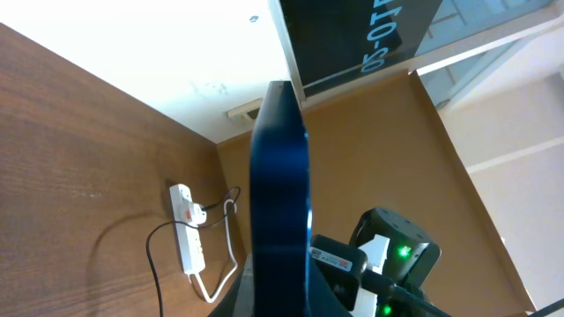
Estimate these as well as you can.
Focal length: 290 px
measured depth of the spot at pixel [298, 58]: 0.82 m
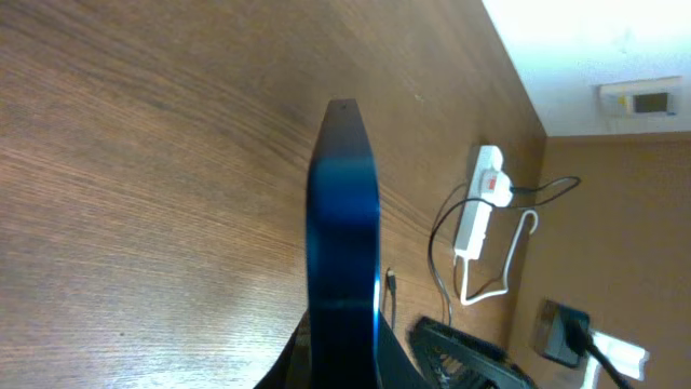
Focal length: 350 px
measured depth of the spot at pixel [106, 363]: 0.23 m
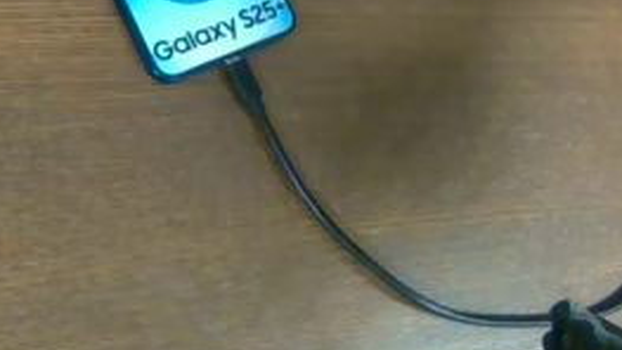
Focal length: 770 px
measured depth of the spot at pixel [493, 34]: 0.41 m
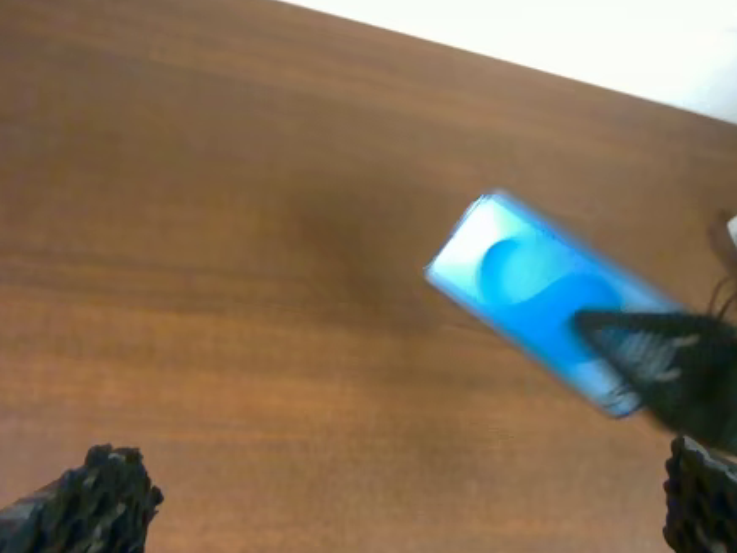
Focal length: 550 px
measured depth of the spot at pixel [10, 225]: 0.44 m
